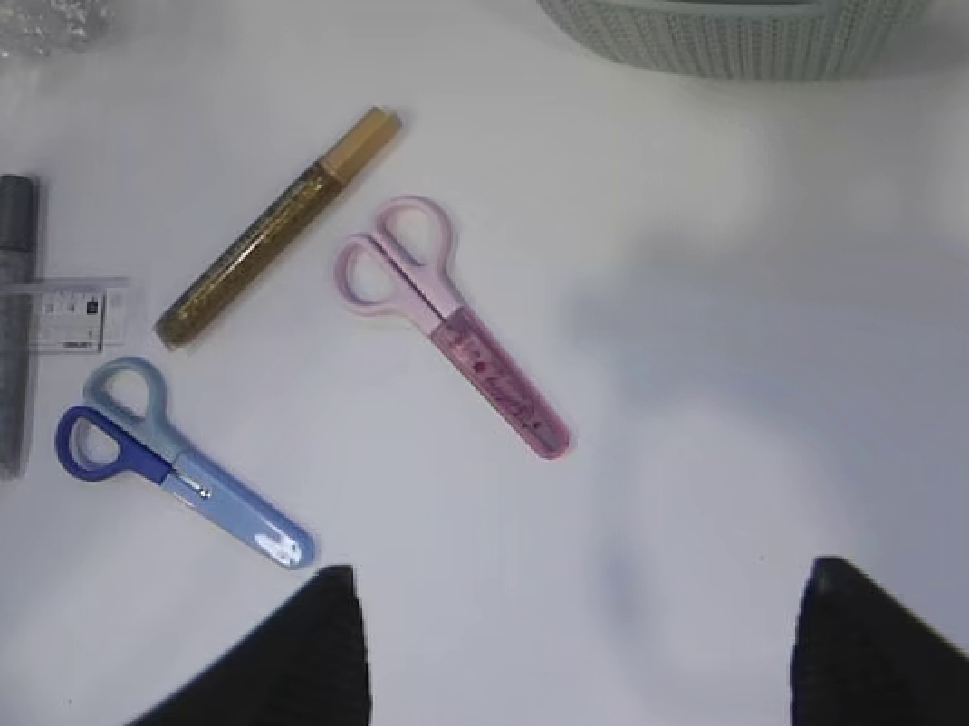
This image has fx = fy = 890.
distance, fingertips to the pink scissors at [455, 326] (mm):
236
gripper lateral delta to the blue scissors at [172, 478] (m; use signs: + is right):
-0.158
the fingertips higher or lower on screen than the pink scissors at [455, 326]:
lower
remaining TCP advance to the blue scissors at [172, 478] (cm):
22.1
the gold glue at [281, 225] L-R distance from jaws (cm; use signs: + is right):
-11.2
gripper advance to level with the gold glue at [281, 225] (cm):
25.9
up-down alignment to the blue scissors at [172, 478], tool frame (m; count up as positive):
-0.105
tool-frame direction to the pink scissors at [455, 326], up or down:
down
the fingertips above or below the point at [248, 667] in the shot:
above
